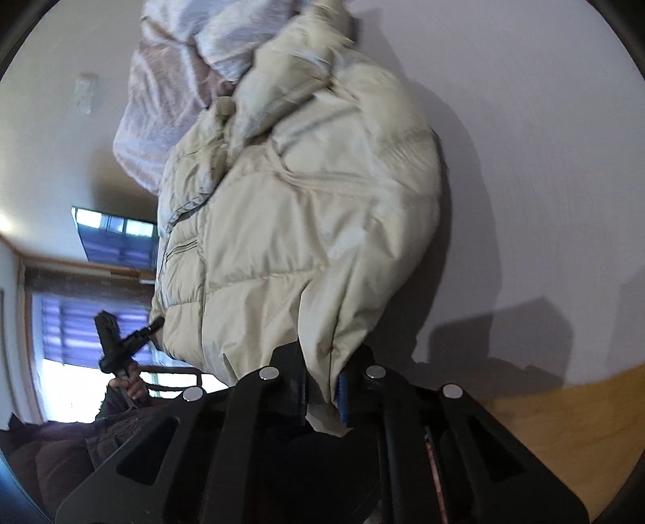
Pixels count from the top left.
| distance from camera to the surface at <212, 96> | 40.0 cm |
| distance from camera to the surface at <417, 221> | 9.5 cm |
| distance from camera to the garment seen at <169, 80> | 36.3 cm |
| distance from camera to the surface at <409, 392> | 6.7 cm |
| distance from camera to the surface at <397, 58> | 12.2 cm |
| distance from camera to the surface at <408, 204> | 9.5 cm |
